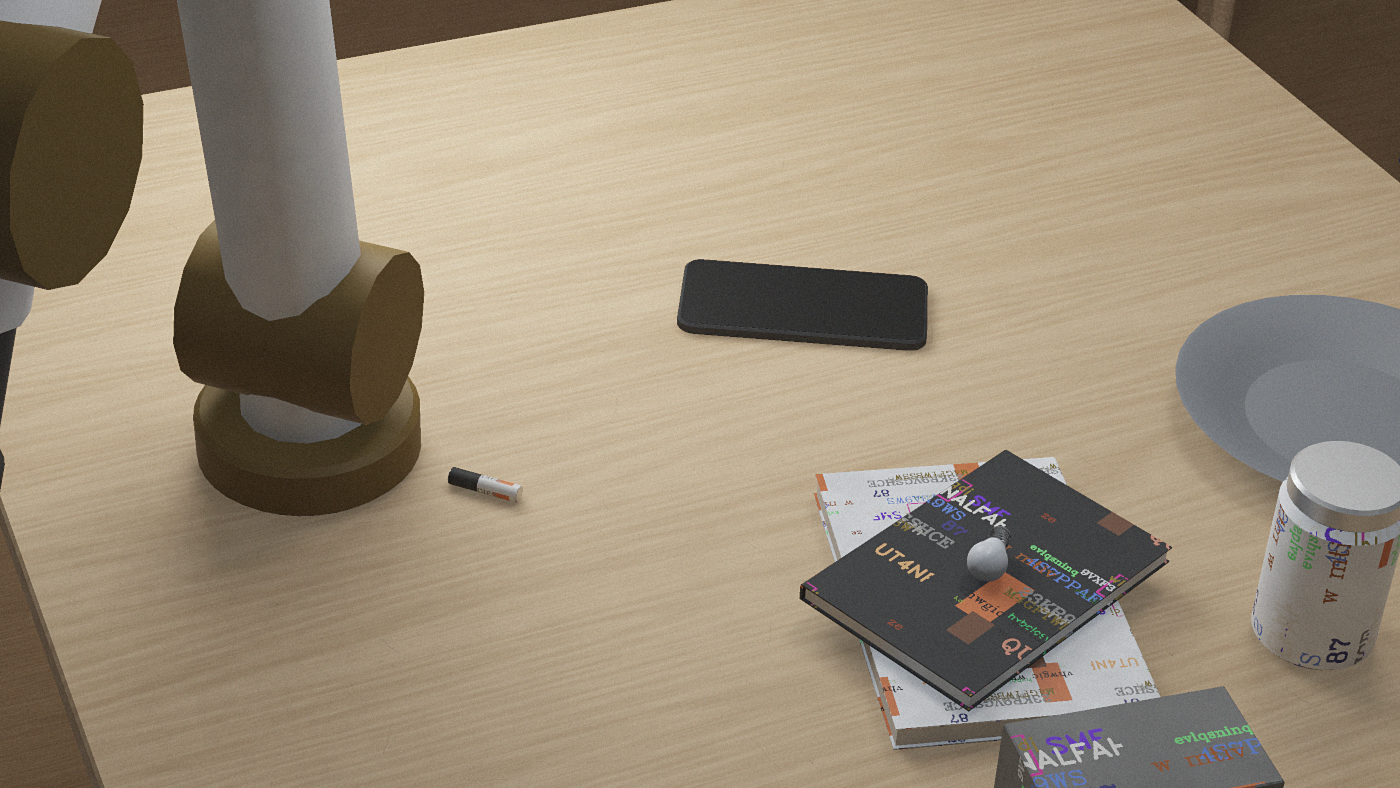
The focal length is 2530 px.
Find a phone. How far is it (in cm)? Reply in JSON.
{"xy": [803, 304], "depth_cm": 163.5}
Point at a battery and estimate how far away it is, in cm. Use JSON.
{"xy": [485, 484], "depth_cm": 147.4}
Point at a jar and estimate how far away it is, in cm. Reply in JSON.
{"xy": [1330, 556], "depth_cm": 133.3}
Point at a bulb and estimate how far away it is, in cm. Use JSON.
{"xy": [990, 555], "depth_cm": 138.1}
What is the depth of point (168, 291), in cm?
163.4
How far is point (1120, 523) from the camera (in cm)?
144.0
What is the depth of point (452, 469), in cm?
148.1
